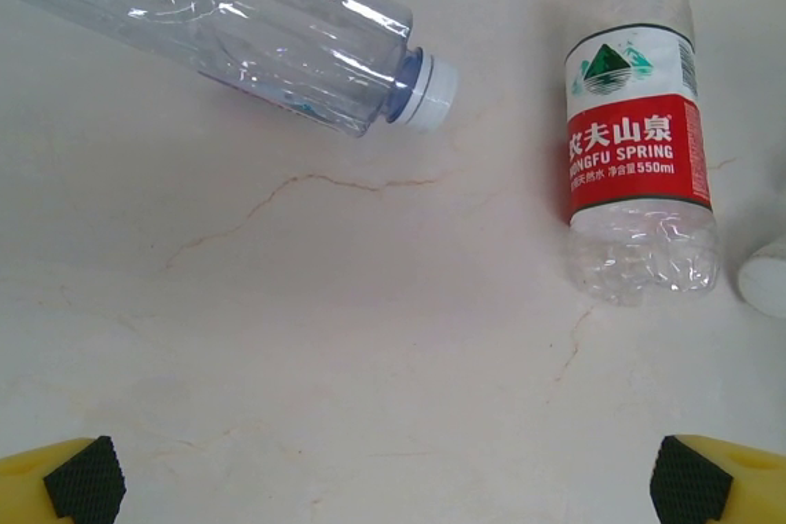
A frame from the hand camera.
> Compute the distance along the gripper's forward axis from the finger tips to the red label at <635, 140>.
17.6 cm.
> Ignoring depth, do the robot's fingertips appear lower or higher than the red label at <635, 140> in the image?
The robot's fingertips are lower in the image.
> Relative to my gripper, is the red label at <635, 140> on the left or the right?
Looks like right.
